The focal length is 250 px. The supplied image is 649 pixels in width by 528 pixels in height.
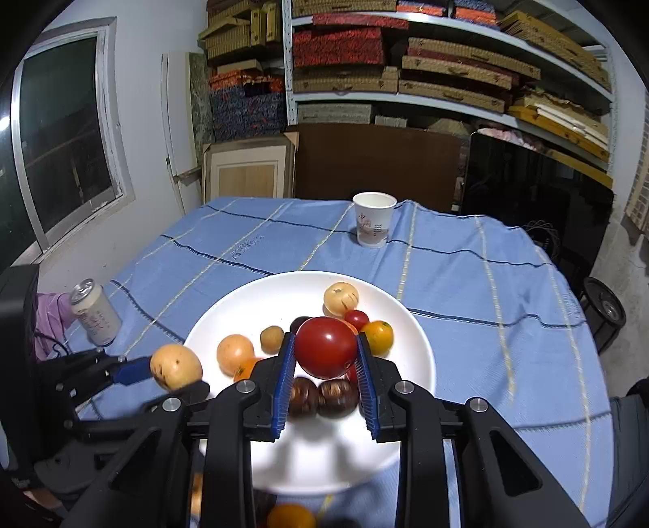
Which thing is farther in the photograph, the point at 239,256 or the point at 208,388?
the point at 239,256

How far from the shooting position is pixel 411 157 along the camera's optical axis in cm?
105.9

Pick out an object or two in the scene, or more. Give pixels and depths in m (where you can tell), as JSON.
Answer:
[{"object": "paper cup", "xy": [373, 226], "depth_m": 0.404}, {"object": "white plate", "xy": [418, 349], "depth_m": 0.234}, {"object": "drink can", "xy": [95, 311]}, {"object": "red tomato", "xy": [327, 347], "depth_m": 0.109}, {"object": "pear", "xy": [175, 366], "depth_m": 0.141}]

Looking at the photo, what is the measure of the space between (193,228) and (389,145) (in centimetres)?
97.4

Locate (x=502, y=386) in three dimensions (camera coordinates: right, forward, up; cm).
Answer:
(19.0, 20.0, -11.8)

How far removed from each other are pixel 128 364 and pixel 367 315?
0.826 ft

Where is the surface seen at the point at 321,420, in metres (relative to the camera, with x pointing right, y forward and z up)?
(-0.004, 0.202, -0.131)

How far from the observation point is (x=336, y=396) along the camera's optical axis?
0.199m

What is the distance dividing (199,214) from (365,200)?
1.389 ft

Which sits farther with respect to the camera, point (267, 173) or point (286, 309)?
point (267, 173)

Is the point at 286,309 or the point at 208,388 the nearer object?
the point at 208,388

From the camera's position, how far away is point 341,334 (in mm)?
113

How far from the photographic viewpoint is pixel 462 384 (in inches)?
8.83

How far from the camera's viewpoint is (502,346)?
251 mm

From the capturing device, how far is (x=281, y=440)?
0.611ft

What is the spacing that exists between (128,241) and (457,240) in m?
1.477

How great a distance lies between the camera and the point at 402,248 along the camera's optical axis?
1.418 ft

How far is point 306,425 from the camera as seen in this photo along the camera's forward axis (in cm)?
19.8
